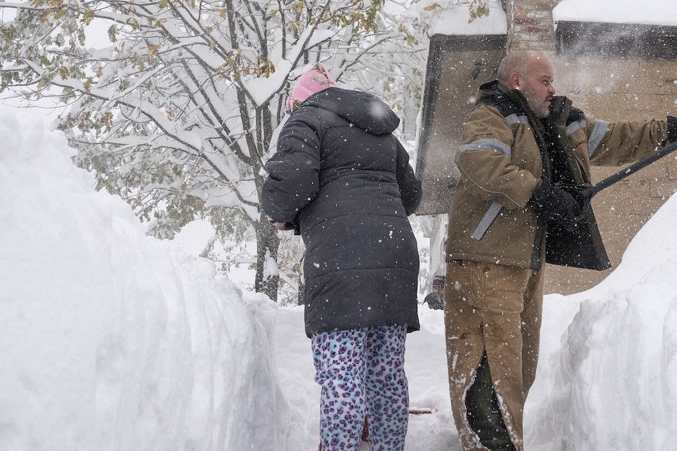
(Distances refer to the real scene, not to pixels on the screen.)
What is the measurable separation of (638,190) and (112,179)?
6393mm

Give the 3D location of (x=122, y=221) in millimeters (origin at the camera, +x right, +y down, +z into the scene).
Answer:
(-625, -15, 2279)

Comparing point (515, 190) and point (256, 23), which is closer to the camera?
point (515, 190)

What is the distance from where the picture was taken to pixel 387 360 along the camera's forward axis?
10.1 feet

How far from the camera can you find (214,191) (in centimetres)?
862

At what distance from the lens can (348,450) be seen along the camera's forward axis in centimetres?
282

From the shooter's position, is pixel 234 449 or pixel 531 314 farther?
pixel 531 314

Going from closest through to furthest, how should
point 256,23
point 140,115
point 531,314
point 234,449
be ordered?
point 234,449, point 531,314, point 256,23, point 140,115

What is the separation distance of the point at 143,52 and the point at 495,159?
5.71 metres

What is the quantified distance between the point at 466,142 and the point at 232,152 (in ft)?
14.3

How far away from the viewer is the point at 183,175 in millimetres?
9031

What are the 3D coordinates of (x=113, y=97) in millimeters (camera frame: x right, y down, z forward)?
(-2021, -1169, 6958)

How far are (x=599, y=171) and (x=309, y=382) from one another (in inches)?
161

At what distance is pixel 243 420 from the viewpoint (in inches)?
117

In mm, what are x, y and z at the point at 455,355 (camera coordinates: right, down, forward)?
(502, 559, 3176)

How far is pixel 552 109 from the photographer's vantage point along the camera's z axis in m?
3.41

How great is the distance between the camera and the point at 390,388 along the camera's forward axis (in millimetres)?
3070

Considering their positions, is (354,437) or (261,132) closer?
(354,437)

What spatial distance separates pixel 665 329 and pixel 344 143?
4.76 feet

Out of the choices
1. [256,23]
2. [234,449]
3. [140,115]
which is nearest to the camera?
[234,449]

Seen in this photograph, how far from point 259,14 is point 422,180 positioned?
389 cm

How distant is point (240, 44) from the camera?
256 inches

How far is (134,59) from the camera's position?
7.15m
